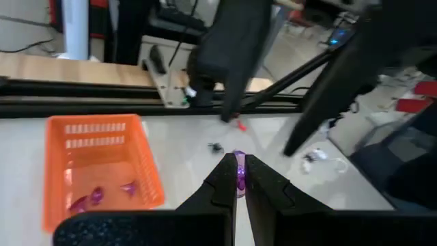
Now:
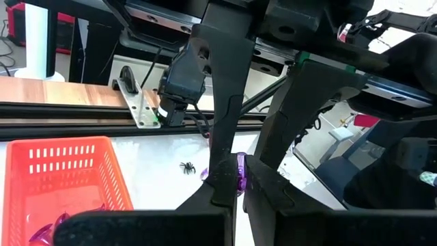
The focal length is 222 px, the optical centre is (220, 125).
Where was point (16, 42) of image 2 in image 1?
[58, 29]
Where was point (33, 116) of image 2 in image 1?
[70, 94]
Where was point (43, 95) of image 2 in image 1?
[78, 74]
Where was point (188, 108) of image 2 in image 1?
[217, 88]
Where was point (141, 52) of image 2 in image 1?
[168, 31]
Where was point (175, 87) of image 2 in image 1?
[203, 66]
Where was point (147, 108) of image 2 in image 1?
[176, 88]
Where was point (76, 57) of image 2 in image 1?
[109, 40]
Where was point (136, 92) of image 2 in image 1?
[165, 72]
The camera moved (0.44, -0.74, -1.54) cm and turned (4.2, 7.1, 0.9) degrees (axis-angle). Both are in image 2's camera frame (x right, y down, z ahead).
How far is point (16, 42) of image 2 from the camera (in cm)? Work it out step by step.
In image 1: (58, 29)
Lens distortion: small
Without the rotation = (58, 29) rotated by (-4.2, -7.1, -0.9) degrees = (16, 42)
Disparity in x = 16 - 16 = 0 px, too small to triangulate
Depth ≈ 184.5 cm
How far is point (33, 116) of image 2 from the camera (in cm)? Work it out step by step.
In image 1: (70, 94)
Lens distortion: small
Without the rotation = (70, 94) rotated by (-4.2, -7.1, -0.9) degrees = (27, 111)
Disparity in x = 27 - 33 = -6 px, too small to triangulate
Depth ≈ 36.6 cm
